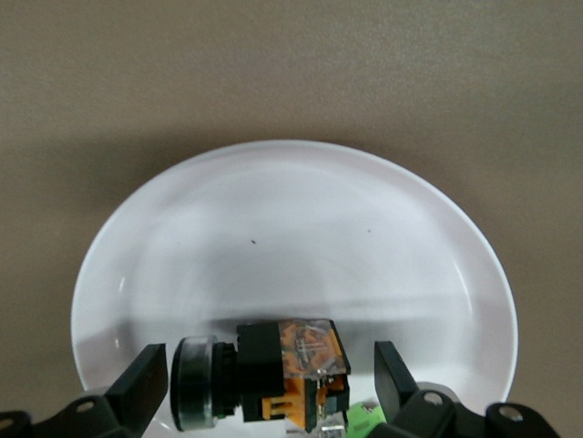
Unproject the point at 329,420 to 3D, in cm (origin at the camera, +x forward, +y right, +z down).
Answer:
(16.1, 1.6, 9.2)

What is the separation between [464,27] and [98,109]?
14.3cm

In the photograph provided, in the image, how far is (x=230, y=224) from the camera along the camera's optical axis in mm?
150

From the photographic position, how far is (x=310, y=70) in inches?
5.25

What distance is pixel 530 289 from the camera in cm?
15.5

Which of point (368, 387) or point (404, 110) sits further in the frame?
point (368, 387)

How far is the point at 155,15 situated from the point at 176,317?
0.413ft

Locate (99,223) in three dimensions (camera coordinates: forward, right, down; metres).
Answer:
(0.156, -0.086, 0.001)

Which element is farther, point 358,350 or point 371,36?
point 358,350

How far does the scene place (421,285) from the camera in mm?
152

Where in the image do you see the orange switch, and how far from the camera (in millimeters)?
(273, 370), 132 millimeters

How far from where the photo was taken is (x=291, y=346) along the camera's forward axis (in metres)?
0.145

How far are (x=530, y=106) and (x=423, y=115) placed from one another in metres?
0.040

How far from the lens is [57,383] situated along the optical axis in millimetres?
182

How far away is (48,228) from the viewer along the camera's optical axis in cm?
15.7

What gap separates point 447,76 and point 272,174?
7.6cm

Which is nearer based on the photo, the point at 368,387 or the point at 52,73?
the point at 52,73

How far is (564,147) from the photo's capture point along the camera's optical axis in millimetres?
136
